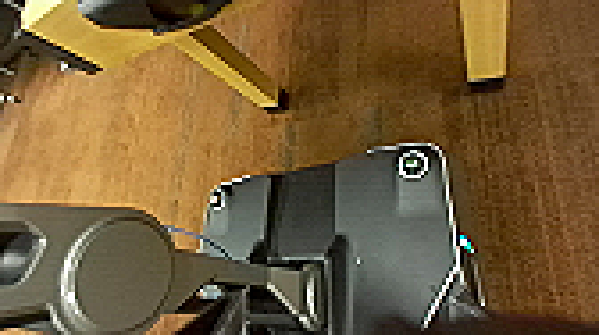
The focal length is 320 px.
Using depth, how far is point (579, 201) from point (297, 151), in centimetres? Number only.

77.6

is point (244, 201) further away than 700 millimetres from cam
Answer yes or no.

Yes

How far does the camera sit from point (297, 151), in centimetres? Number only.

115.2

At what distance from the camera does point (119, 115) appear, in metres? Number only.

2.064

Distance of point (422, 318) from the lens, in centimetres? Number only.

50.7

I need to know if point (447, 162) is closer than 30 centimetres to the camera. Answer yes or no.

No

